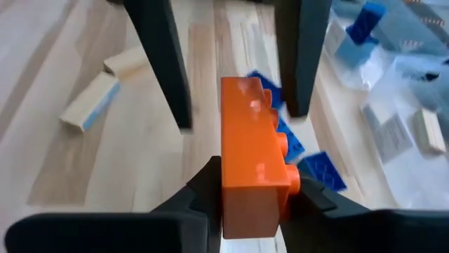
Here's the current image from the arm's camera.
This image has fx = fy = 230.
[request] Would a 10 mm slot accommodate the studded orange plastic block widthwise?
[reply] no
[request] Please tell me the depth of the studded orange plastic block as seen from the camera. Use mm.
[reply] 67
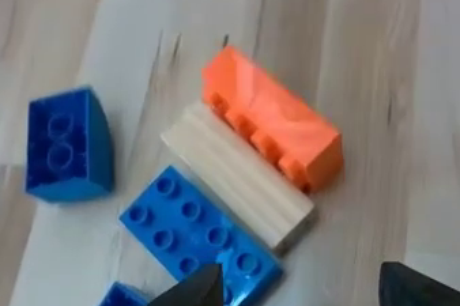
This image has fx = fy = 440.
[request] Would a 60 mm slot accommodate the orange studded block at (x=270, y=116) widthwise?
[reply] yes
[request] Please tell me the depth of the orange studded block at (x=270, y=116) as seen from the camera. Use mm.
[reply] 175
